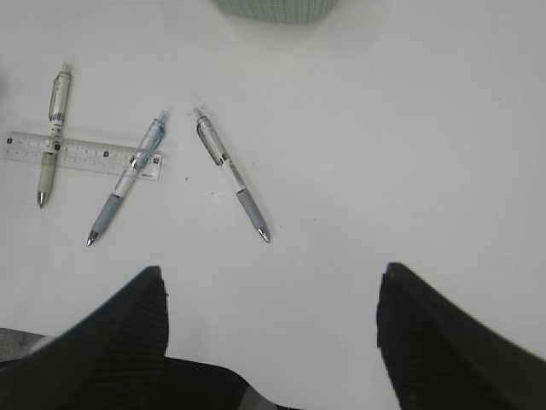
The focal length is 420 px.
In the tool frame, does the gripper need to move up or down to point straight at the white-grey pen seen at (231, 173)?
Down

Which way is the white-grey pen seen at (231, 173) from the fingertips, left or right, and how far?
Left by 3.3 cm

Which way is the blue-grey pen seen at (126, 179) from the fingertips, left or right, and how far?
Left by 13.5 cm

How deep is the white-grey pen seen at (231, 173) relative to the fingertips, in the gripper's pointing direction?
27.3 cm

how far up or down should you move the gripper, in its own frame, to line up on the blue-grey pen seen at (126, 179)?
Down by 8.8 cm

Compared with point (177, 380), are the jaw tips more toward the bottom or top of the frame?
Top

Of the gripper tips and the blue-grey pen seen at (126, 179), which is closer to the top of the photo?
The blue-grey pen seen at (126, 179)

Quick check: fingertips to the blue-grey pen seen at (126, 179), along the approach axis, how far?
28.1 cm

